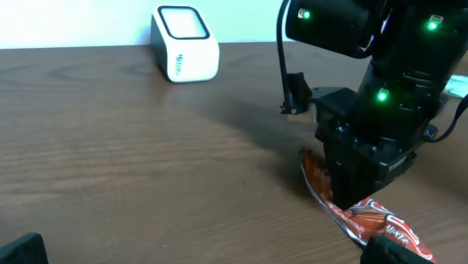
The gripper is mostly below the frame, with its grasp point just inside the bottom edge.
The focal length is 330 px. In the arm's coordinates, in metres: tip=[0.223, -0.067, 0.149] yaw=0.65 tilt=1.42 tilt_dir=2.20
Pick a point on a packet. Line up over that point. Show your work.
Packet: pixel (374, 224)
Going straight down, the gripper lands: below the image
Offset right in the image ≈ 0.195 m
Offset up in the image ≈ 0.156 m
Image right, in the arm's axes = (cos(yaw), sin(yaw)) = (cos(0.65), sin(0.65)) = (0.796, 0.605)
Image up, in the arm's axes = (-sin(yaw), cos(yaw)) = (-0.605, 0.796)
Move = offset right × image right + offset up × image up = 0.195 × (0.796, 0.605) + 0.156 × (-0.605, 0.796) = (0.061, 0.242) m
Target = tip + move = (0.223, -0.067) + (0.061, 0.242) = (0.284, 0.175) m
Length of the move = √(0.061² + 0.242²) = 0.250 m
Lined up already (within 0.02 m)? 0.250 ≥ 0.02, so no
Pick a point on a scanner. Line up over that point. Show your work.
Scanner: pixel (184, 45)
Going straight down, the gripper lands: below the image
Offset right in the image ≈ -0.012 m
Offset up in the image ≈ 0.426 m
Image right, in the arm's axes = (cos(yaw), sin(yaw)) = (cos(0.65), sin(0.65)) = (0.796, 0.605)
Image up, in the arm's axes = (-sin(yaw), cos(yaw)) = (-0.605, 0.796)
Move = offset right × image right + offset up × image up = -0.012 × (0.796, 0.605) + 0.426 × (-0.605, 0.796) = (-0.267, 0.332) m
Target = tip + move = (0.223, -0.067) + (-0.267, 0.332) = (-0.044, 0.265) m
Length of the move = √((-0.267)² + 0.332²) = 0.426 m
Lined up already (within 0.02 m)? 0.426 ≥ 0.02, so no
